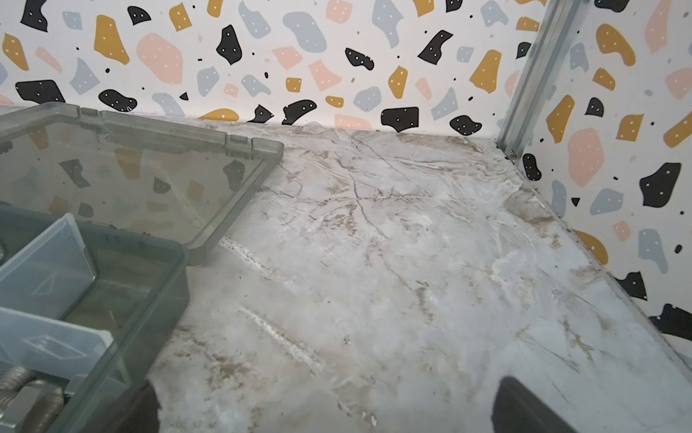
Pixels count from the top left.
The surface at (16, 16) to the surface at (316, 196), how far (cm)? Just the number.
42.9

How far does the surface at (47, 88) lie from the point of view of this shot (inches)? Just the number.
17.3

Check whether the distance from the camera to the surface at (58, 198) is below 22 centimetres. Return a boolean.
false

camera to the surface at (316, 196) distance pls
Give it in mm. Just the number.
343

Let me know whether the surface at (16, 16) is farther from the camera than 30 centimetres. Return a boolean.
true

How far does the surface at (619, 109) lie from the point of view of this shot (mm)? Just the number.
376

